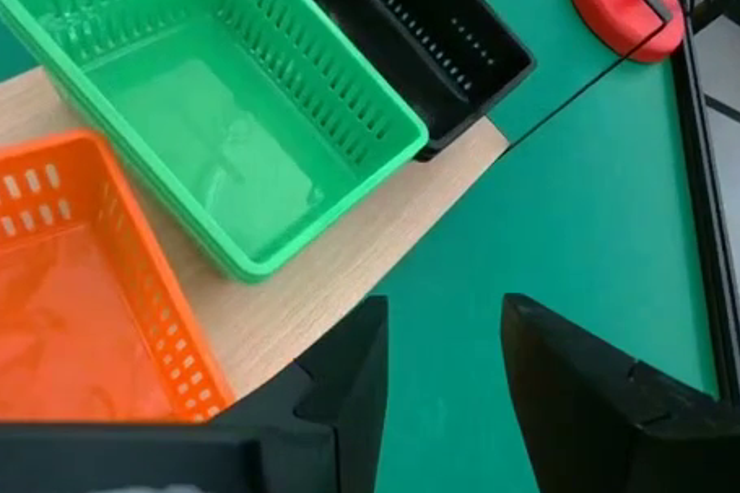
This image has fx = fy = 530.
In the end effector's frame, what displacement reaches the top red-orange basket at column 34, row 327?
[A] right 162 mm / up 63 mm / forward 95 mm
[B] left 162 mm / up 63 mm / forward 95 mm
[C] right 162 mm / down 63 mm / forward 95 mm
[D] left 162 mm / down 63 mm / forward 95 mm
[D] left 162 mm / down 63 mm / forward 95 mm
